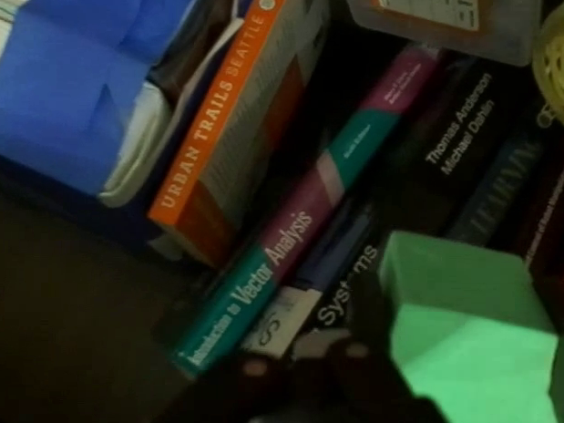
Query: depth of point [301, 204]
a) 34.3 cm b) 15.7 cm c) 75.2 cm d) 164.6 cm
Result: a
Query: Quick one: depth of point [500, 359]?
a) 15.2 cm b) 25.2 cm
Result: a
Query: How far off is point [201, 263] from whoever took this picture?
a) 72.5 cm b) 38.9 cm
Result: b
